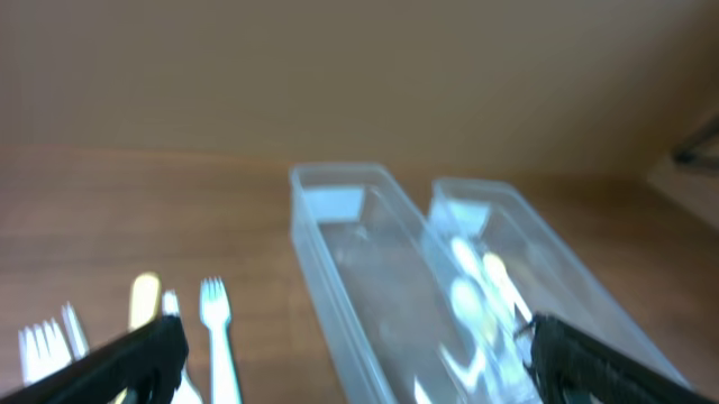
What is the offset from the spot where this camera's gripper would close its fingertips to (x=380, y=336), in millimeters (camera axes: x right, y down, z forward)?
(23, 112, 303)

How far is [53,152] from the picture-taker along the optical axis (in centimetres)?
53.4

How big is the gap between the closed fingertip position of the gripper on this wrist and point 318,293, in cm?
31.8

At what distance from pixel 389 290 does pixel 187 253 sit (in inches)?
9.83

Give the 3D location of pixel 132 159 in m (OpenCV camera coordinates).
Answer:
(-0.353, -0.067, 0.559)

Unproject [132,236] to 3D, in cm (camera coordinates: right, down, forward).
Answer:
(-27.6, 4.0, 43.9)

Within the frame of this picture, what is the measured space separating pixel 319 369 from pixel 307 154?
1.312ft

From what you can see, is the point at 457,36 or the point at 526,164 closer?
the point at 457,36

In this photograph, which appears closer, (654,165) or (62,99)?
(62,99)

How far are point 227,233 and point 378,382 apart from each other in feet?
0.978

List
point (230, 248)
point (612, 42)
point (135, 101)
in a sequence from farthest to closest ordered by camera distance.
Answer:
point (612, 42) > point (135, 101) > point (230, 248)

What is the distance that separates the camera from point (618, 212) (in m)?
0.769

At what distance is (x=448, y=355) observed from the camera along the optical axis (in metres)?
0.396

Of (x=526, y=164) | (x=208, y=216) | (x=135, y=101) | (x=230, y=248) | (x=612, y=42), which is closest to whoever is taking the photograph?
(x=230, y=248)

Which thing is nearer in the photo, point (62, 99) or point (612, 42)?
point (62, 99)

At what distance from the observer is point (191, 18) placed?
1.572ft

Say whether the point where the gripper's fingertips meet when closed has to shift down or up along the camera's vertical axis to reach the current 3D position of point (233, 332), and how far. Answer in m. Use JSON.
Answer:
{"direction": "down", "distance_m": 0.097}

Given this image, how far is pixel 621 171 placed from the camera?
916 mm

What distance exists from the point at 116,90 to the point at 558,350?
0.615 metres

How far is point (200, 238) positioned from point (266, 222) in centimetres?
8.9

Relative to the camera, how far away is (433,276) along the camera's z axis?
1.597 ft

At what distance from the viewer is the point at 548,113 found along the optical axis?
0.735m

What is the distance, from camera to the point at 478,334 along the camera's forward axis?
16.53 inches

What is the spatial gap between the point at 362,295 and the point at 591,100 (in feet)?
2.120

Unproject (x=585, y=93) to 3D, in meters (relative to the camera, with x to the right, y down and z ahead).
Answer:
(0.454, -0.220, 0.726)

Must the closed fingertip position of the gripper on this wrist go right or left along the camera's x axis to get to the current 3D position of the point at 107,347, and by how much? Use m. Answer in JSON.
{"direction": "left", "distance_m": 0.050}

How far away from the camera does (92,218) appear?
1.471 feet
